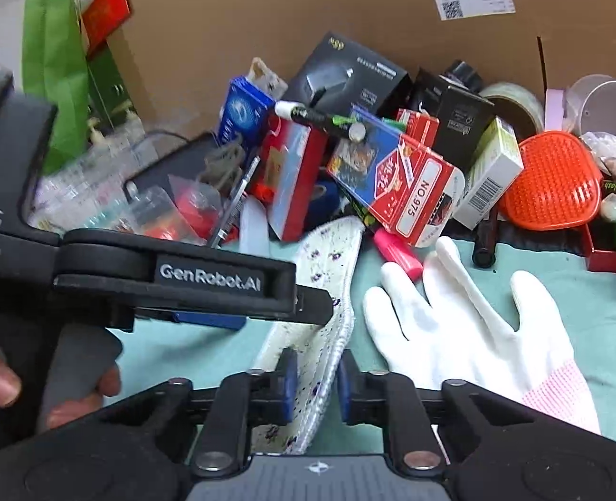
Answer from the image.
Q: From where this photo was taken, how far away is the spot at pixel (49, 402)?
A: 4.4 in
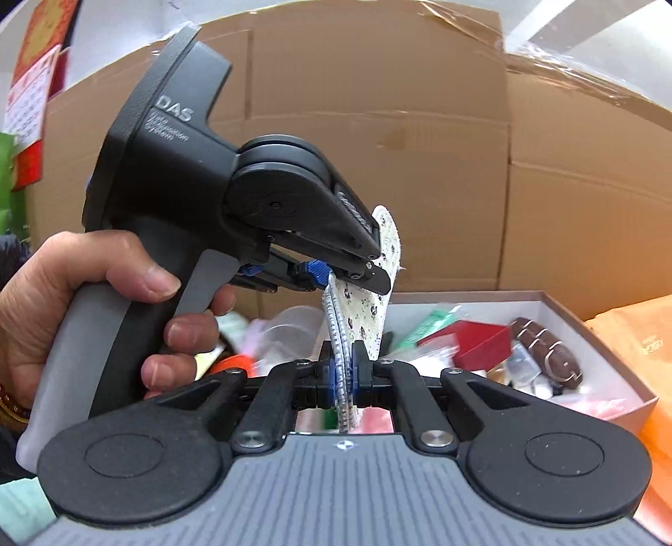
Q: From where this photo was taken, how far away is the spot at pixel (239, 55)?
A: 13.2 in
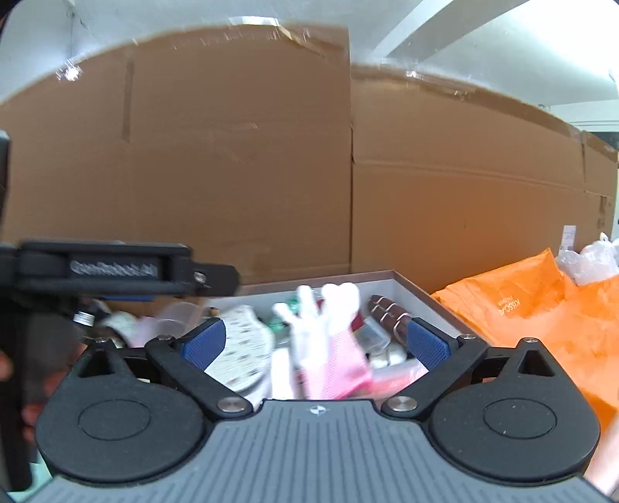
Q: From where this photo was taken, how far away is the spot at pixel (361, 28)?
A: 53.2 in
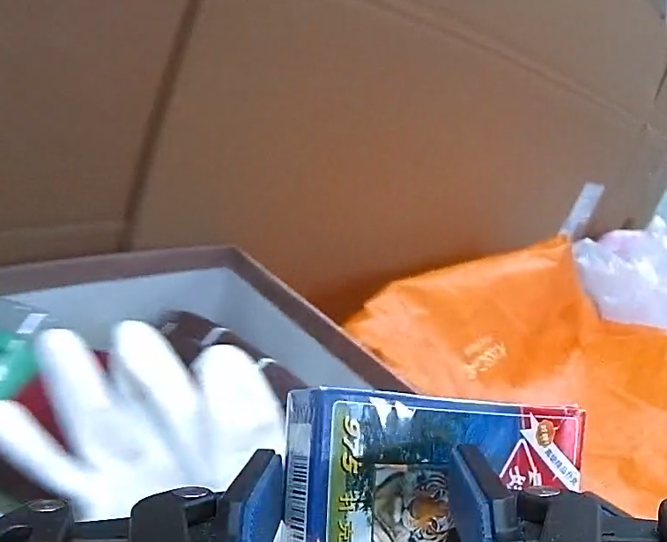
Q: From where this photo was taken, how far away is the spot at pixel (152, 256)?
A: 14.1 in
